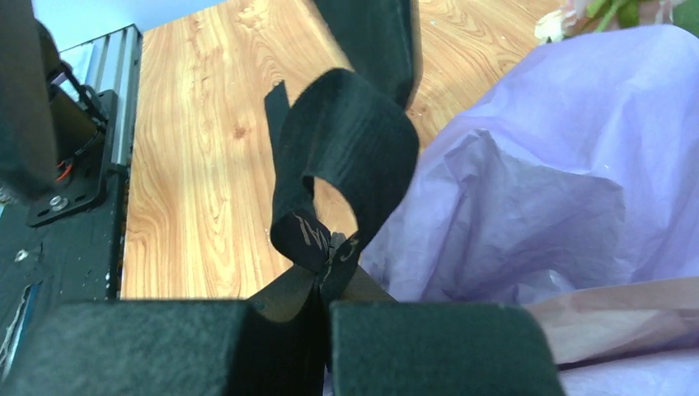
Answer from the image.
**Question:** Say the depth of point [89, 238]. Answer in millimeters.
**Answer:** 303 mm

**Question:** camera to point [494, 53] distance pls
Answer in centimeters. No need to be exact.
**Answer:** 34 cm

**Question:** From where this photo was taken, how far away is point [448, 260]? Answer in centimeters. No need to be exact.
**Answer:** 16 cm

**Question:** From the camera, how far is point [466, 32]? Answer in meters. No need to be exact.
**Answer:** 0.37 m

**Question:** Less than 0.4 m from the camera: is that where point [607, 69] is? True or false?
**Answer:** true

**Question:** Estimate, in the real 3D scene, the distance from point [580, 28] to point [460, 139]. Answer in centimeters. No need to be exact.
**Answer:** 20 cm

